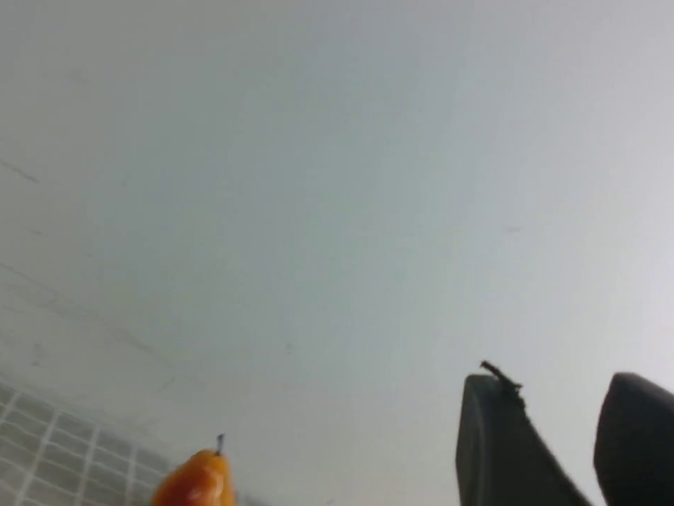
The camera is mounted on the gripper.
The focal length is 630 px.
From where the picture was taken, the spot at 623,403 is about 0.109m away.
From the lens, the spot at 606,38 is about 0.714m away.
The distance from the spot at 309,364 to the spot at 496,398 is 0.690m.
From the lens, the spot at 165,122 is about 0.665m away.
The depth at the spot at 309,364 is 0.782m.
The segment joining the spot at 606,38 and the spot at 525,131 has a length of 0.128m.
Of the spot at 496,398 and the spot at 566,433, nearest the camera position is the spot at 496,398.
The z-distance from the camera to the spot at 525,131 is 0.730m.
